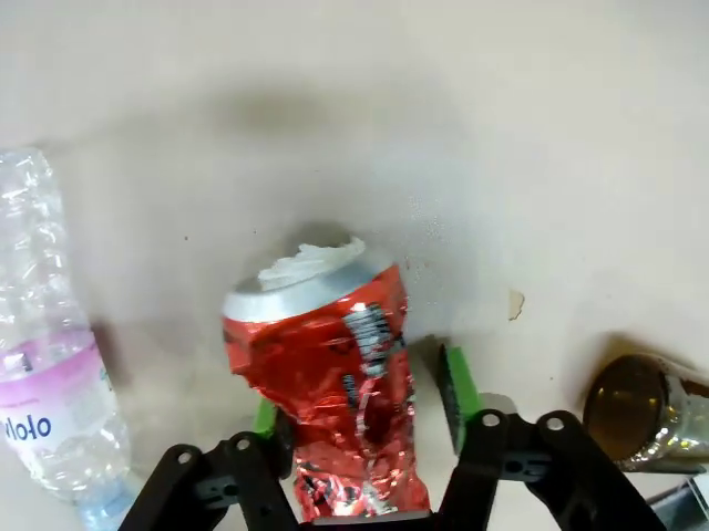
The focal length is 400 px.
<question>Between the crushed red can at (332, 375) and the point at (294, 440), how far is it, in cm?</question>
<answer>About 3.1 cm</answer>
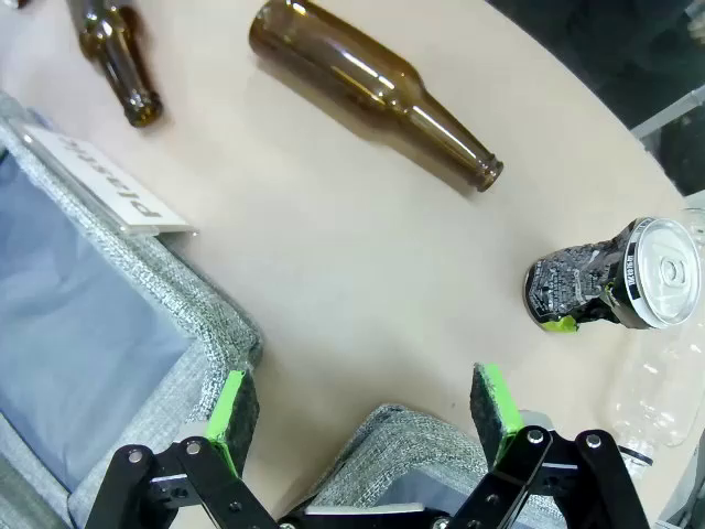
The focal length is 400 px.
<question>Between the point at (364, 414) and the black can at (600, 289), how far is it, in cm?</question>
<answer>About 16.4 cm</answer>
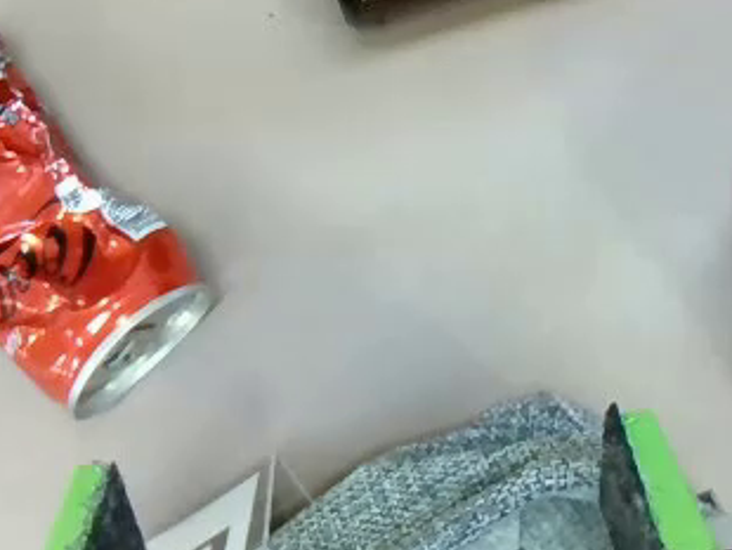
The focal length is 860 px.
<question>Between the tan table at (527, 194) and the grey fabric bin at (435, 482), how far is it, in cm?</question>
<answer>About 9.0 cm</answer>
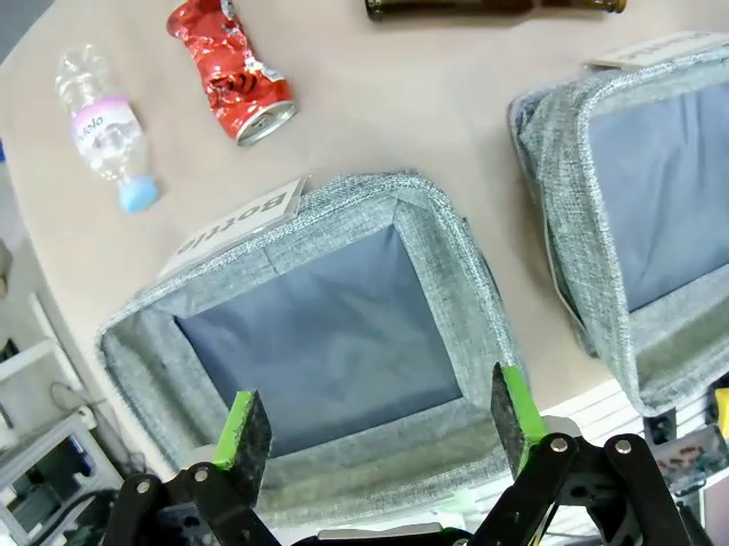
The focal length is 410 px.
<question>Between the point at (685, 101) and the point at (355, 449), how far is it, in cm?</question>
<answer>About 41.9 cm</answer>
